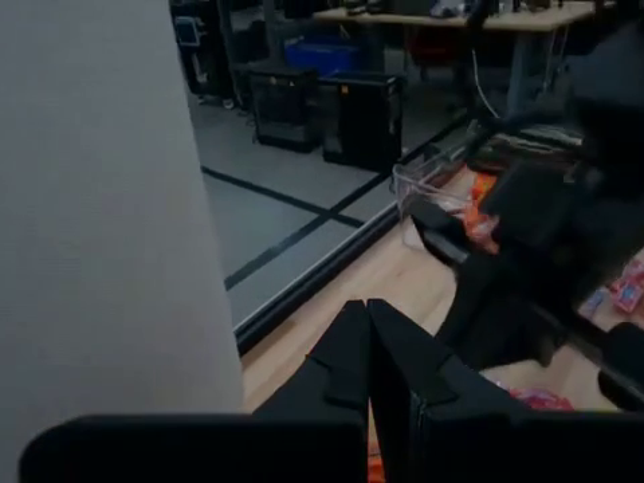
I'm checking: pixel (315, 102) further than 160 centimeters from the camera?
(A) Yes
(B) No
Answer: A
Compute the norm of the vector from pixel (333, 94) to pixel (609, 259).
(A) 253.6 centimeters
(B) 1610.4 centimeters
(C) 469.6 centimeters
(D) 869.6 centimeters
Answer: A
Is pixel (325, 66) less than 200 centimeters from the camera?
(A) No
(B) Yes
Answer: A
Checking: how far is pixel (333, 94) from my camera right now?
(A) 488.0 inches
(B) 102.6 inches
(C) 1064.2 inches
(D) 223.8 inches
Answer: B
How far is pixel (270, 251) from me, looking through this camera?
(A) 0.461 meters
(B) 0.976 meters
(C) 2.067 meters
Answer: C
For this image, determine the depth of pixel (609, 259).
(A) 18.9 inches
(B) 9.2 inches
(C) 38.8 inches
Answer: B
